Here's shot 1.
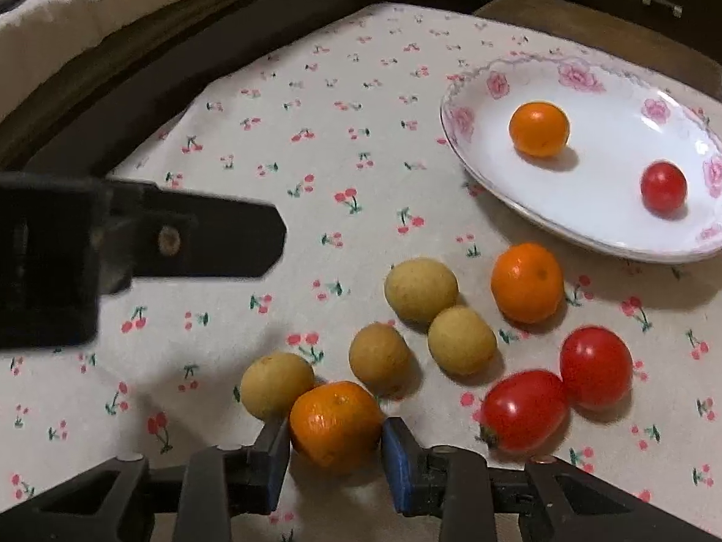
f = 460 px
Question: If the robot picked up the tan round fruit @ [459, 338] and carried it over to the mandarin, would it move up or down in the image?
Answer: Up

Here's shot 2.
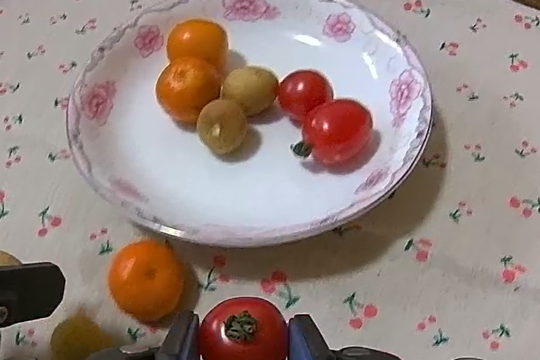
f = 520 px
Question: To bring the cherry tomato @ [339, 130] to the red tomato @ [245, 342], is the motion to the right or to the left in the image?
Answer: Left

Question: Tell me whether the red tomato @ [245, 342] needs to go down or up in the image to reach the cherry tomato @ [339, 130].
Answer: Up

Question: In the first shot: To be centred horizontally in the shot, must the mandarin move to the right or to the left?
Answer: Left

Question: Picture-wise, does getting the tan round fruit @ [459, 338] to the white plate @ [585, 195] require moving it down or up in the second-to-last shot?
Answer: Up

